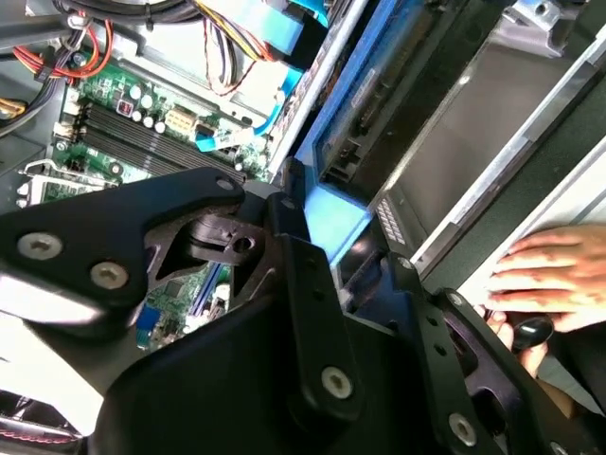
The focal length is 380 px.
Input: Does the surface at column 64, row 336 or the surface at column 386, row 163 sit farther from the camera?
Output: surface at column 386, row 163
Input: Distance of the surface at column 458, row 183 from the lens, in millimeters?
Output: 207
Input: Which sits further from the lens, the surface at column 92, row 171 or the surface at column 533, row 383?
Output: surface at column 92, row 171
Input: How far is the surface at column 533, row 383 to the surface at column 386, row 163, in millimeters?
Output: 79
Input: What's the range from the camera to the surface at column 179, row 188, in millimeters?
Output: 97
Input: Measure how far the surface at column 179, row 188 and the surface at column 198, row 224 are from each other. (in millimeters)
Output: 11
Input: depth of the surface at column 198, row 224
(in millimeters)
Output: 100
